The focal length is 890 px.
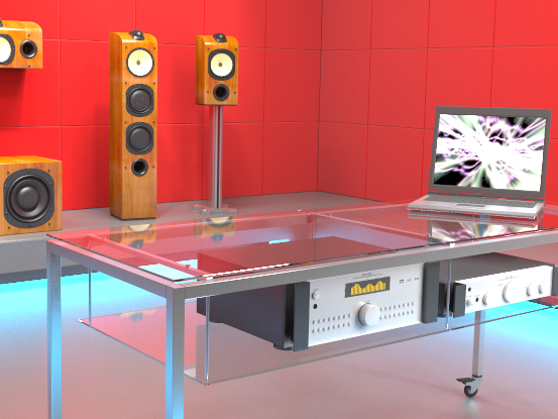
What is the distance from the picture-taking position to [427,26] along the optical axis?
555cm

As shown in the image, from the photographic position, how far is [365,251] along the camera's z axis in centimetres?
191

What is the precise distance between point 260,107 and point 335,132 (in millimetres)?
581

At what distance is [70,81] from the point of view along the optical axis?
5.17 m

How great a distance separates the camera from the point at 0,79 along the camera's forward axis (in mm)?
4909

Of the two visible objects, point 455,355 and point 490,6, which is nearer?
point 455,355

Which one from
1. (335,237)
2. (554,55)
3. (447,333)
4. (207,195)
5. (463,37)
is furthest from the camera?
(207,195)

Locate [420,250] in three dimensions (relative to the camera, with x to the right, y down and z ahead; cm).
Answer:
(31, 9, 201)

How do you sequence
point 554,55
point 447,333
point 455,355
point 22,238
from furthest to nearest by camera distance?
point 554,55 > point 22,238 > point 447,333 > point 455,355

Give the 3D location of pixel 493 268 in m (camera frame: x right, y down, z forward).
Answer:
(0.56, 0.15, 2.36)

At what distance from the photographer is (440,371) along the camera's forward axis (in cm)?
332

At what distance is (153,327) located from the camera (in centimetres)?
204

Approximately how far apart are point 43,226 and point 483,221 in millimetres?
2782

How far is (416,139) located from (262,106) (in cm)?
108

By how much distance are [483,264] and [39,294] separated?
2.53 m

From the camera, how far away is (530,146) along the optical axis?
266 centimetres

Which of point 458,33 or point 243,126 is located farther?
point 243,126

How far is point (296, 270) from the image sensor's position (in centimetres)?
178

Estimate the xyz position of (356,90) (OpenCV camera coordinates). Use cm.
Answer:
(53, -81, 608)

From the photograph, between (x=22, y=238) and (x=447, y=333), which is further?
(x=22, y=238)

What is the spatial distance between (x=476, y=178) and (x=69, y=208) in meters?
3.16

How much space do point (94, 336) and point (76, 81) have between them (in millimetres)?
2081

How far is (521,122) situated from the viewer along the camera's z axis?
268 centimetres
